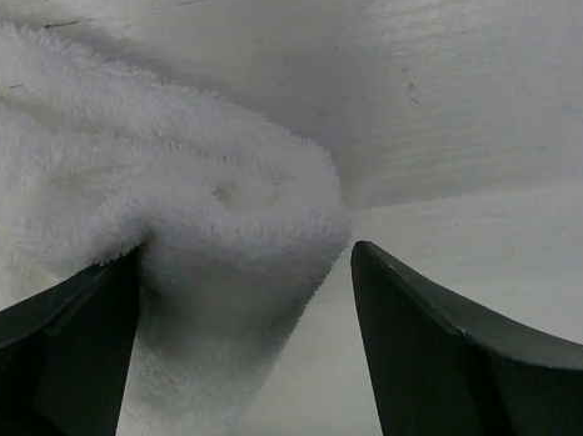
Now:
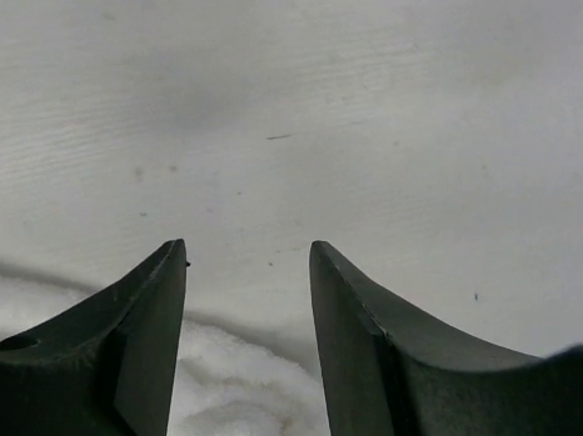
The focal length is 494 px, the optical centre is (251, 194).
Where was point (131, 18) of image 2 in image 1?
out of view
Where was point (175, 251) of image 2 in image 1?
on the gripper
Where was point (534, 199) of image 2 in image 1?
[490, 134]
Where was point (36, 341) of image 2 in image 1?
on the gripper
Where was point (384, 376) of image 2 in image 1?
on the gripper
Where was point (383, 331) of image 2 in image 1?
on the gripper
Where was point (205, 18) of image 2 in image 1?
out of view
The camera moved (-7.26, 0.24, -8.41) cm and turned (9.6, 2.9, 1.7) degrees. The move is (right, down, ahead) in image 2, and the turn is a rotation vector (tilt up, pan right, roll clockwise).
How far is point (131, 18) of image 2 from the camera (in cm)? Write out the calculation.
Same point in image 1: out of view, so can't triangulate
Estimated depth: about 18.8 cm
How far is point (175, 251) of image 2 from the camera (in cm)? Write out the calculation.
Same point in image 1: it moves with the camera, so can't triangulate
Estimated depth: about 13.4 cm
